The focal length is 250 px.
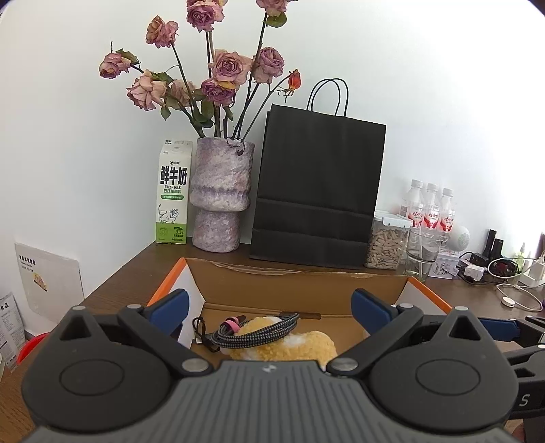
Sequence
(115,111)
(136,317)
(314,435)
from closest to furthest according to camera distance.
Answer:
(314,435)
(136,317)
(115,111)

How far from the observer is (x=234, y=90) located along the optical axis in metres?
0.39

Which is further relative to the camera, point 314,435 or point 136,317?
point 136,317

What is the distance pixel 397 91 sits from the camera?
0.55 metres

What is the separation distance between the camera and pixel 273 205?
0.51m

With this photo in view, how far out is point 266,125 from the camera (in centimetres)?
49.2

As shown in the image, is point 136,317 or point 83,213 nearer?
point 136,317

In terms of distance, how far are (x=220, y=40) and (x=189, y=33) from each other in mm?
96

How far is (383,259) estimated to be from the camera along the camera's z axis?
0.55m

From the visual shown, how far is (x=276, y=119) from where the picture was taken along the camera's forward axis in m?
0.49

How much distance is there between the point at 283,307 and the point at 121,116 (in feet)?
2.09

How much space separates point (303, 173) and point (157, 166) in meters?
0.38

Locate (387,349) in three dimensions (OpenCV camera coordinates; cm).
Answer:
(3.6, 3.7, 6.5)

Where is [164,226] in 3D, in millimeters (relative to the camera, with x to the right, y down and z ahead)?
(-237, -3, 534)

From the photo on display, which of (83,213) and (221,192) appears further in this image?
(83,213)

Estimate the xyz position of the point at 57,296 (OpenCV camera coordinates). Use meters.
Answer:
(-0.812, 0.262, 0.690)

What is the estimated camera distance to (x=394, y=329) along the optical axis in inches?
2.97

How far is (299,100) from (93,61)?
2.129 ft

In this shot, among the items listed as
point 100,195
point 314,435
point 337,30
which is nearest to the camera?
point 314,435

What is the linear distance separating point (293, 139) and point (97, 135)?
1.830 feet

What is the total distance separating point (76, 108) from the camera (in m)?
0.55

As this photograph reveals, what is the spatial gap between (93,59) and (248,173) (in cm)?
64.4

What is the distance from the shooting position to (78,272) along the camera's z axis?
670 mm
